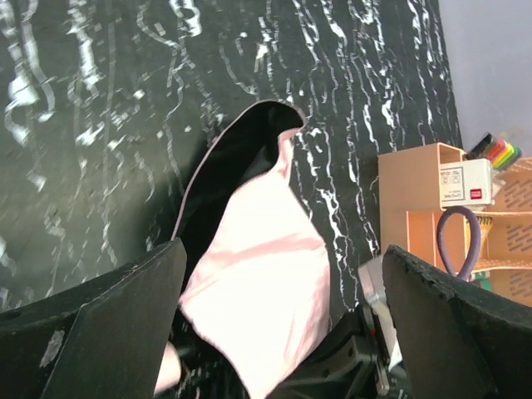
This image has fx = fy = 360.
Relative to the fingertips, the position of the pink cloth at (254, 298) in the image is lower.
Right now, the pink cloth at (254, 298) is 0.126 metres from the gripper tips.
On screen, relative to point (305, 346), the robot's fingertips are higher.
